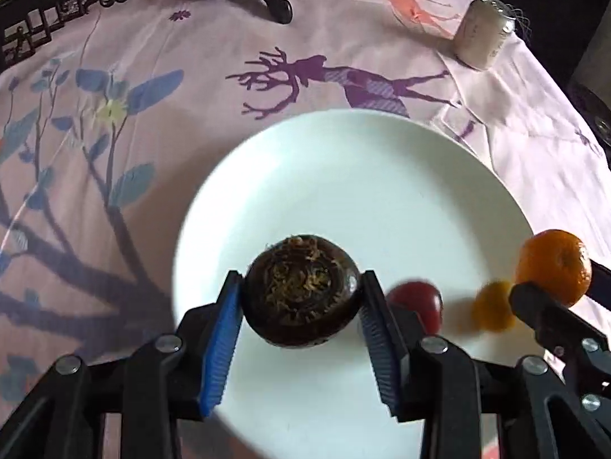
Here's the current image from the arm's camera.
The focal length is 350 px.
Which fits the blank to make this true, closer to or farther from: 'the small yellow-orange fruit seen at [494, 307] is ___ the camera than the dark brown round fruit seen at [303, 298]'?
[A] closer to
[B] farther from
B
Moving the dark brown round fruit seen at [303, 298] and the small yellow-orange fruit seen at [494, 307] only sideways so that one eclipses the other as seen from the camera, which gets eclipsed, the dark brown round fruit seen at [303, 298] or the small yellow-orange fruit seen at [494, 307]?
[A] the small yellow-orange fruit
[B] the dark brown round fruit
A
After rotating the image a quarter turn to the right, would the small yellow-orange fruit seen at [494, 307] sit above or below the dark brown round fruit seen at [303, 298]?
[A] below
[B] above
A
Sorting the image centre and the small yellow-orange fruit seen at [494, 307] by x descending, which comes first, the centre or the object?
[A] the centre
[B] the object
B
